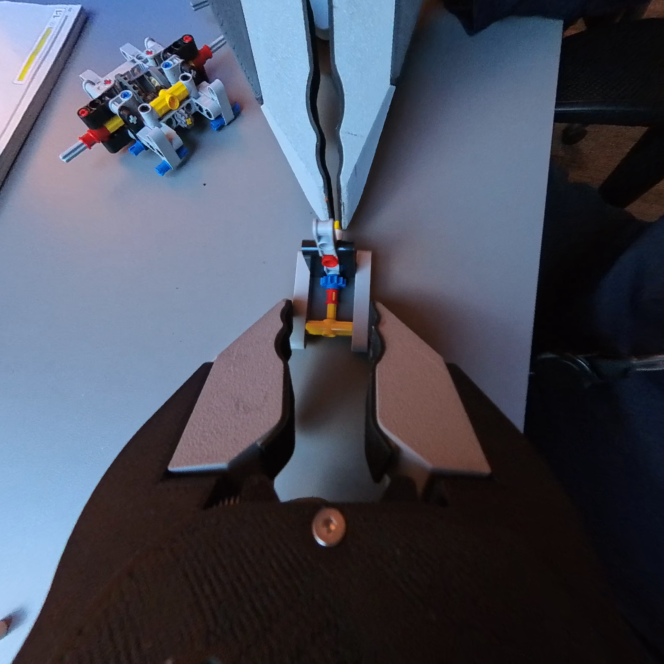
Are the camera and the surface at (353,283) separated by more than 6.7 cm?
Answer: yes
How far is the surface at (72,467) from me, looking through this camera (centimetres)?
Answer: approx. 14.0 cm
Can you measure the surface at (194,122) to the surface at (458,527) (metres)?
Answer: approx. 0.256 m
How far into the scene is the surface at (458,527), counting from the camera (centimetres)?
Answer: approx. 5.0 cm
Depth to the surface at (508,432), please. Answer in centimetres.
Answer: approx. 7.1 cm
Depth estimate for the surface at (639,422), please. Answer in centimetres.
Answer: approx. 15.1 cm
